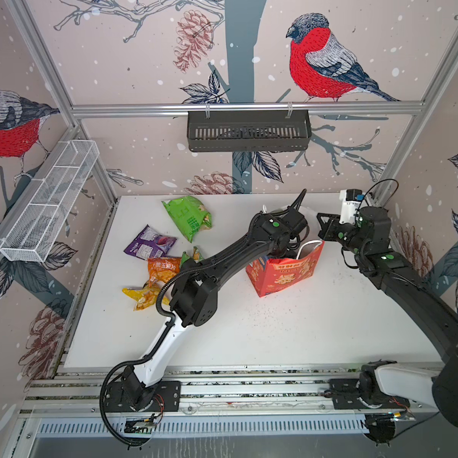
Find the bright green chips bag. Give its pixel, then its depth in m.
(192, 216), 1.064 m
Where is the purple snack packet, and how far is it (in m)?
(148, 244), 1.020 m
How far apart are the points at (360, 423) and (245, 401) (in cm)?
29.4
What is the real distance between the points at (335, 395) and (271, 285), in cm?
32.7
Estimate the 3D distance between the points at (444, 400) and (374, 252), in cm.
28.3
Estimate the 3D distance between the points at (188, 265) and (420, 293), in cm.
44.6
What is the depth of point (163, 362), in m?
0.638
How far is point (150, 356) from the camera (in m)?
0.618
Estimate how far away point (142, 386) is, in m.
0.628
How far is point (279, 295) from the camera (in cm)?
92.4
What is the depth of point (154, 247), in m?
1.009
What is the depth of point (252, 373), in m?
0.804
